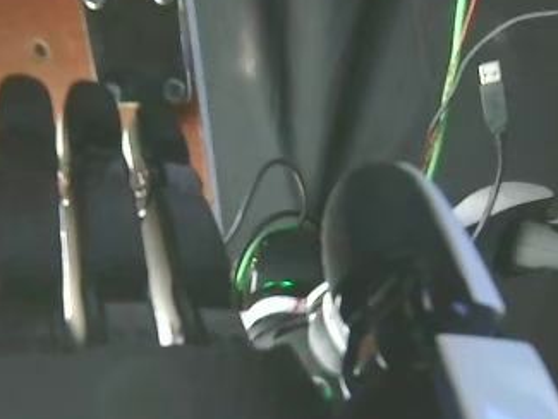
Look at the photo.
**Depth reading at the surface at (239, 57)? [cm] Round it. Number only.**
68

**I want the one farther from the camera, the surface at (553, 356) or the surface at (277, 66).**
surface at (553, 356)

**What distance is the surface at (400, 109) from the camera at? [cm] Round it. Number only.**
77

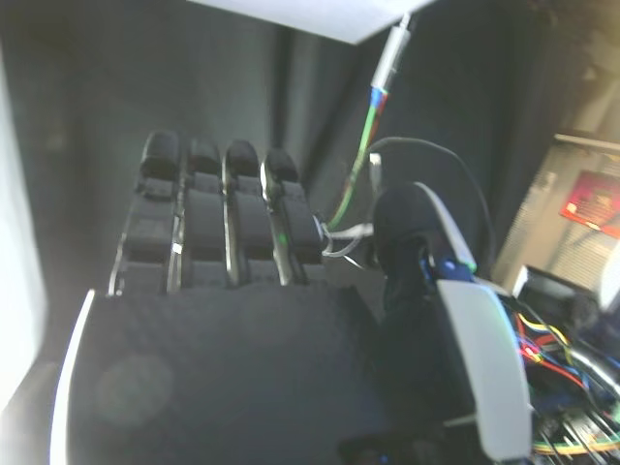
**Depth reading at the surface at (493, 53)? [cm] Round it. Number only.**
80

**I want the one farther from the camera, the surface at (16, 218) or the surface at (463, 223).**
surface at (463, 223)

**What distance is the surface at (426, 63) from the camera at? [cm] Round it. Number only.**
76

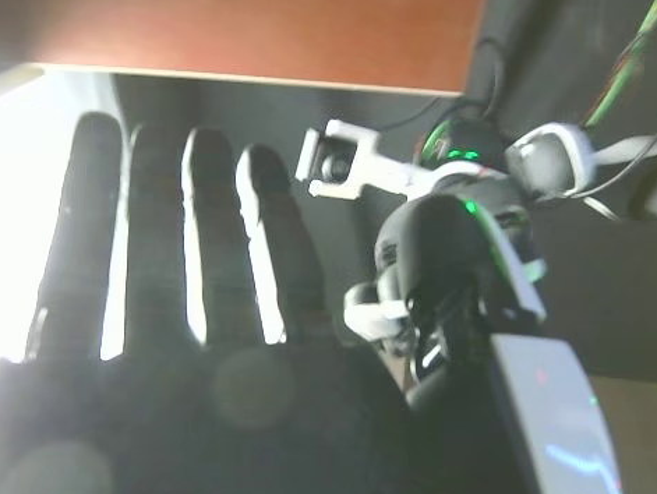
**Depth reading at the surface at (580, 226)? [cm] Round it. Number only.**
83

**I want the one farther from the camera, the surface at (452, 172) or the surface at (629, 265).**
surface at (629, 265)

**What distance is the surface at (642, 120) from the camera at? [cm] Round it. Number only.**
73

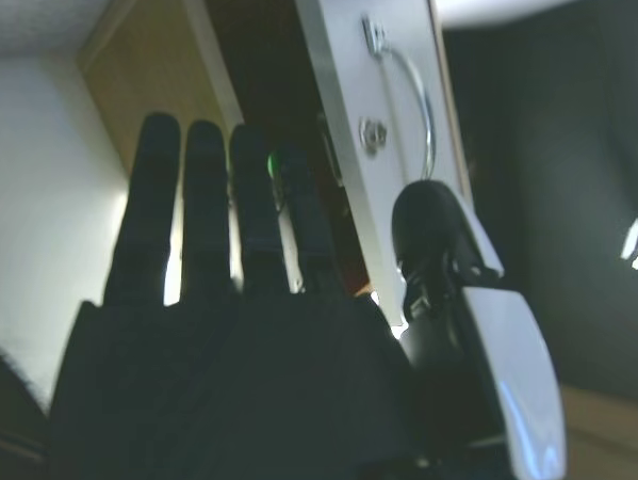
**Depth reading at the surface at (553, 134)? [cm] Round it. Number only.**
65

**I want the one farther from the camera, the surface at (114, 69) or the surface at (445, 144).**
surface at (445, 144)

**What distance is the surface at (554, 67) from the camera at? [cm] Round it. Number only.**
60

